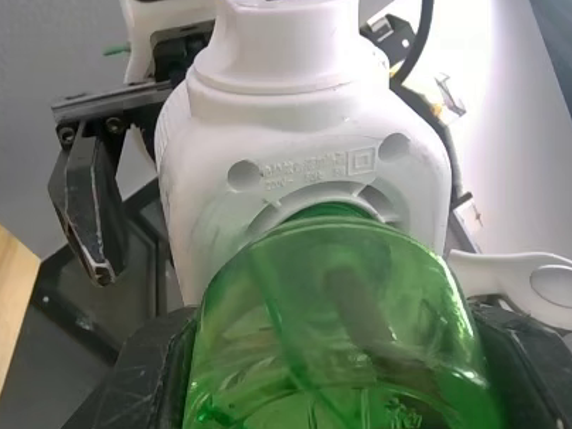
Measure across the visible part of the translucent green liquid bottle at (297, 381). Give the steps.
Physical size ≈ 4.1 cm
Edge pixels: (184, 415), (475, 330)
Apparent size = √((475 - 184)² + (415 - 330)²) = 303 px
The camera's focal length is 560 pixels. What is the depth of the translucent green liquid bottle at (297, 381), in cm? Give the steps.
Depth = focal length · physical size / apparent size = 560 · 4.1 / 303 = 7.6 cm
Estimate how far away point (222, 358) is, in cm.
7.4
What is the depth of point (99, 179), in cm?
13.3
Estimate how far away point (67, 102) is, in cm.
17.3
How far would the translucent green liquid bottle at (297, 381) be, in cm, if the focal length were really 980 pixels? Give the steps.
Depth = focal length · physical size / apparent size = 980 · 4.1 / 303 = 13.3 cm
